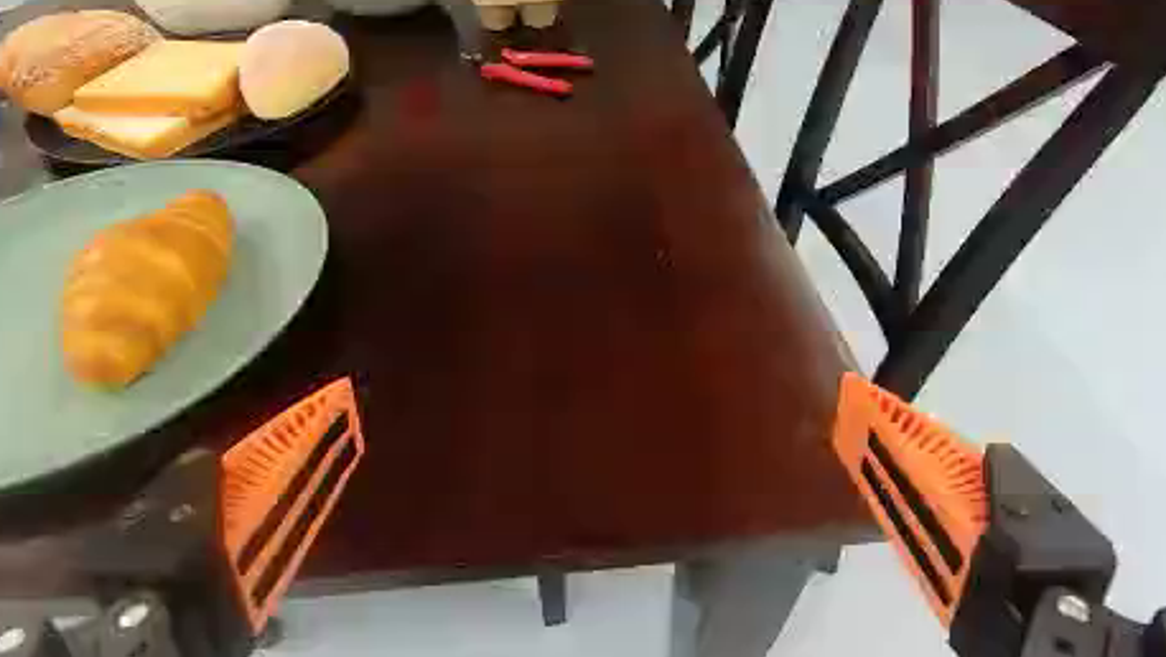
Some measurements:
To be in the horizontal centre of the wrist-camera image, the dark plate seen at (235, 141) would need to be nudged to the right.
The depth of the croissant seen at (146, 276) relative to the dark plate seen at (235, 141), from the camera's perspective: closer.
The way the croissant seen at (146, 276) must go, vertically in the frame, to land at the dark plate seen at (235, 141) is up.
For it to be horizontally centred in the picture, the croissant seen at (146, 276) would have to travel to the right.
